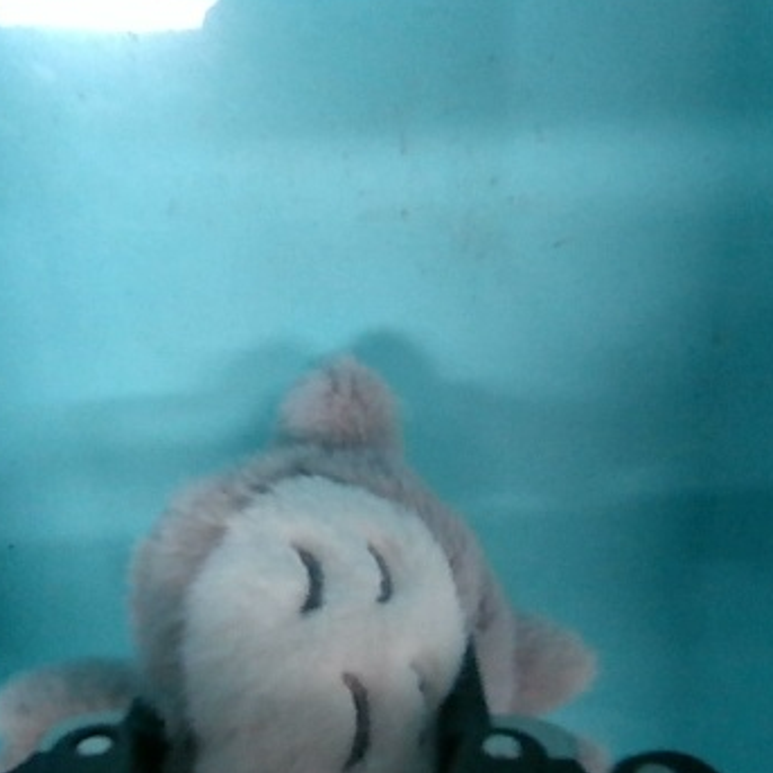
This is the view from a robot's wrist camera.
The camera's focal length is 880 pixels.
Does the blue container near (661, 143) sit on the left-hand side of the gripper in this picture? No.
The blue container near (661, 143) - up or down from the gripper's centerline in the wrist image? Up.
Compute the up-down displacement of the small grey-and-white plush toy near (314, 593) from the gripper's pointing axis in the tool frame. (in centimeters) 3.4cm up.
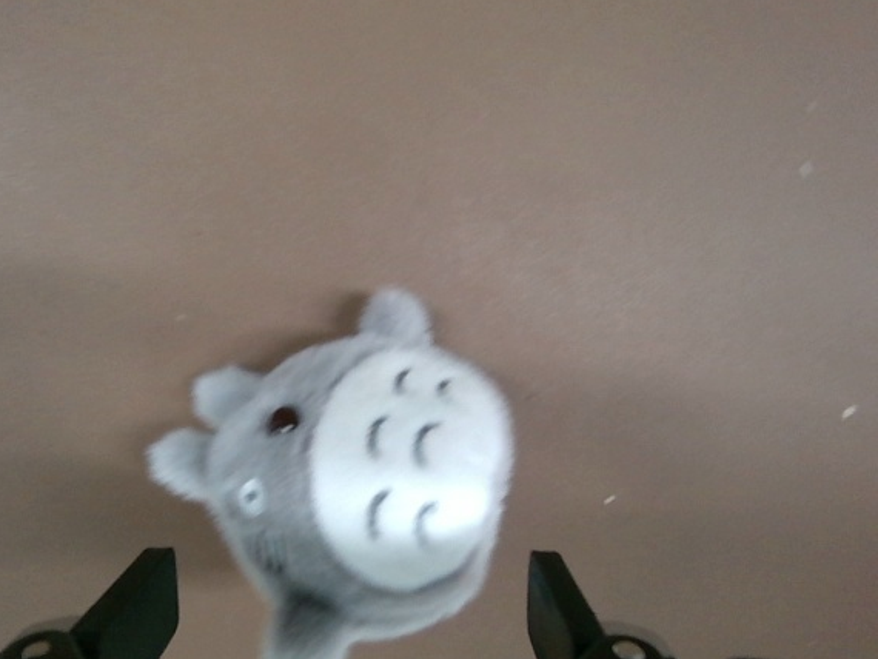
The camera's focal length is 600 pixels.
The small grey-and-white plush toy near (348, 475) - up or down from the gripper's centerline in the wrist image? Up.
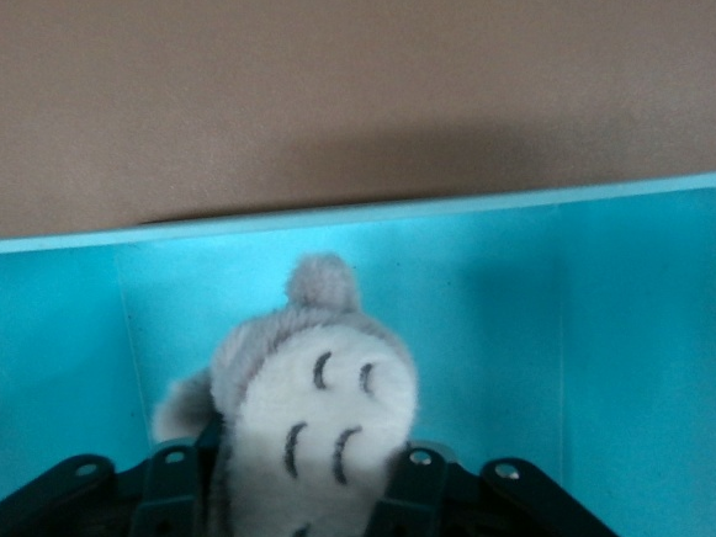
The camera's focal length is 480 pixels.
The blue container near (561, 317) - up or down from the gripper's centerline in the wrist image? Up.
